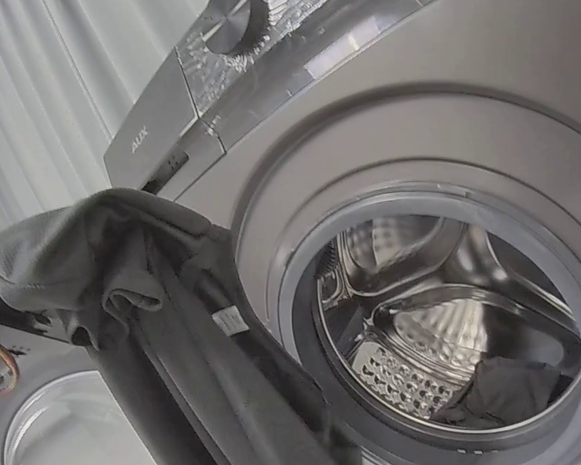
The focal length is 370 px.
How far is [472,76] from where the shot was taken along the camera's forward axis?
21.9 cm

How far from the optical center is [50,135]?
1564 mm

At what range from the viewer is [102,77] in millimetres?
1238

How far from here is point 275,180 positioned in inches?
13.55

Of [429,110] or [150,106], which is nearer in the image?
[429,110]

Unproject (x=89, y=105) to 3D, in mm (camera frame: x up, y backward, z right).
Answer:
(513, -1316, -735)

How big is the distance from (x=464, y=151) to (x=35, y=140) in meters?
2.029

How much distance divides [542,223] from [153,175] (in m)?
0.374

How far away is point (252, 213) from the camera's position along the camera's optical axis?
0.375 m

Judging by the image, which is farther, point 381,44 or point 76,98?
point 76,98

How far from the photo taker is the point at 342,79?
0.266 m

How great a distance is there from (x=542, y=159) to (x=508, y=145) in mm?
23

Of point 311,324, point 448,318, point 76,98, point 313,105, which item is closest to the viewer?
point 313,105

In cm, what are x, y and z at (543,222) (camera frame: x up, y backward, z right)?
(1.5, -22.3, 16.6)

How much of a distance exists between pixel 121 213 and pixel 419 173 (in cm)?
20.0

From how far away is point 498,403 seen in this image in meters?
0.392

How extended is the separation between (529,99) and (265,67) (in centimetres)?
18.6

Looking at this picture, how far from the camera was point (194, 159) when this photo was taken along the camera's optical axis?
374 millimetres

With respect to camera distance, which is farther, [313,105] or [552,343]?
[552,343]

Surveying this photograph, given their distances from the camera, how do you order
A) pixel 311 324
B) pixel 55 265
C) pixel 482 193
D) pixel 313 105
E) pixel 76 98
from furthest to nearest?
pixel 76 98 > pixel 311 324 > pixel 313 105 > pixel 482 193 > pixel 55 265

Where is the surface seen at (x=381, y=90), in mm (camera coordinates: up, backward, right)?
(99, -255, 61)

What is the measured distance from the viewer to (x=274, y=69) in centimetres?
29.0

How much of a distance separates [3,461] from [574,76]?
646 millimetres
